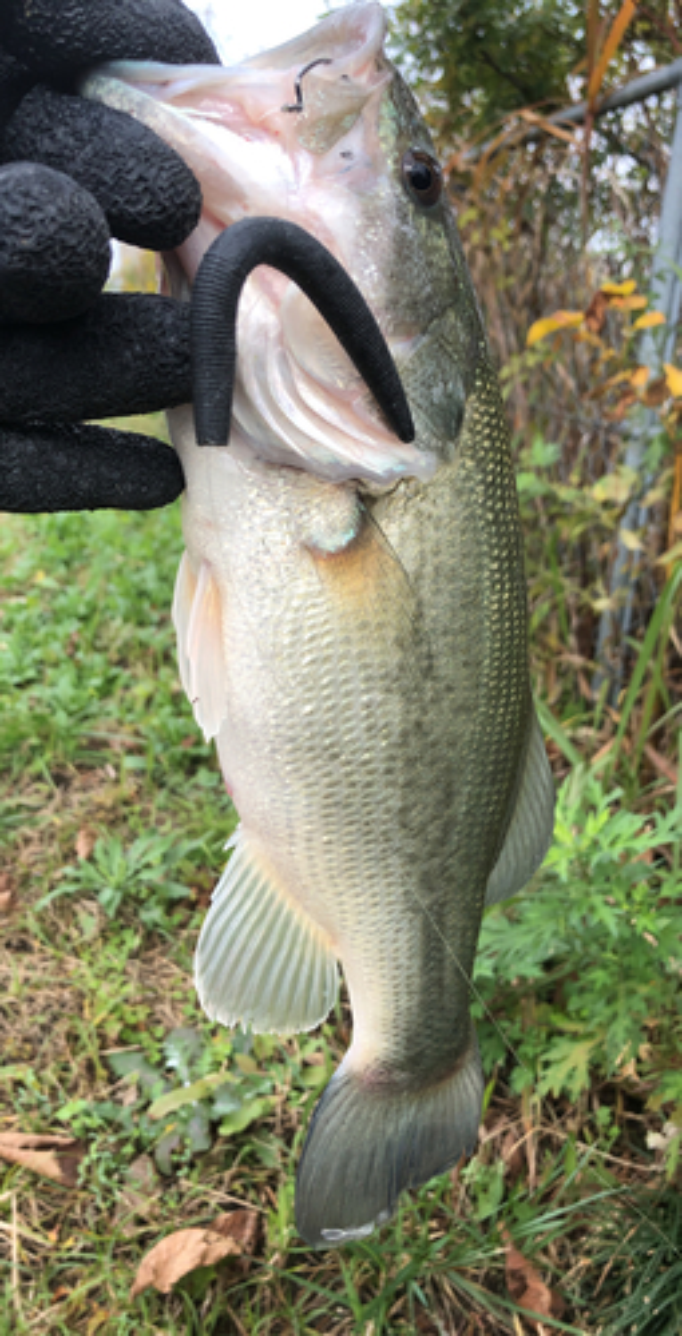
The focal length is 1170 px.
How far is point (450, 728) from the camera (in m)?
0.265
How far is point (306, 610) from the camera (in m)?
0.247
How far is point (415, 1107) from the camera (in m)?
0.293
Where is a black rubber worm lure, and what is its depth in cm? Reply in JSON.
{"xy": [314, 287], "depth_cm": 21.4}
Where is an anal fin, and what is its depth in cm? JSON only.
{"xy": [263, 952], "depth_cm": 28.4}
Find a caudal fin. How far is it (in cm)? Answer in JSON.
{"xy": [381, 1147], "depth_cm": 29.0}
